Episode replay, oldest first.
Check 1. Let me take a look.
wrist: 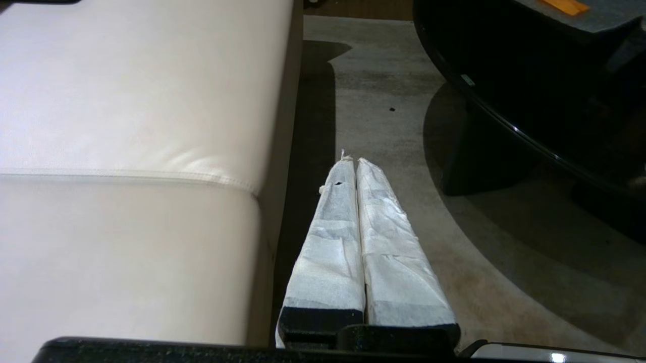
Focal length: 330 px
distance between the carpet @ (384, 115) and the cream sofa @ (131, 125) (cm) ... 81.2
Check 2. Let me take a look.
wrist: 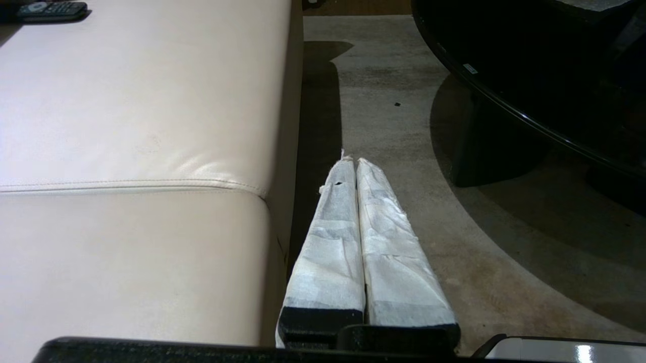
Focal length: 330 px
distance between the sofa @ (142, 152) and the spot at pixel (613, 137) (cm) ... 58.2
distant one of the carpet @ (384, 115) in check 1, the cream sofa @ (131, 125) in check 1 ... carpet
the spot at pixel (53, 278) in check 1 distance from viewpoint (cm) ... 29.3
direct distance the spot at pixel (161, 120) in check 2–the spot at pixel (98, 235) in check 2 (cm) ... 16.8
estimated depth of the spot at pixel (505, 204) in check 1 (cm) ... 88.7
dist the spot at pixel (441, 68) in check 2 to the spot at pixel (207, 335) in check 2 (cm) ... 118.4
